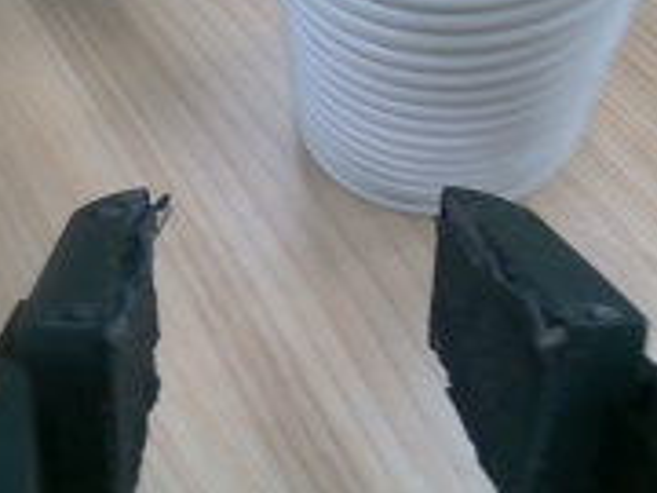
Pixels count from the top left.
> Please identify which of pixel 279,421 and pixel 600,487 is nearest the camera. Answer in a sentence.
Pixel 600,487 is closer to the camera.
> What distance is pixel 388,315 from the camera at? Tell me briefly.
About 0.186 metres.
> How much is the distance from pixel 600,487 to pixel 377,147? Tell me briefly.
approx 0.103 metres
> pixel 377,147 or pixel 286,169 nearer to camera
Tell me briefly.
Should be pixel 377,147.
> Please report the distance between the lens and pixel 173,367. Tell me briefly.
0.184 metres, roughly.
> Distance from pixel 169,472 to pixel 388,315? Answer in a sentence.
My estimate is 0.060 metres.
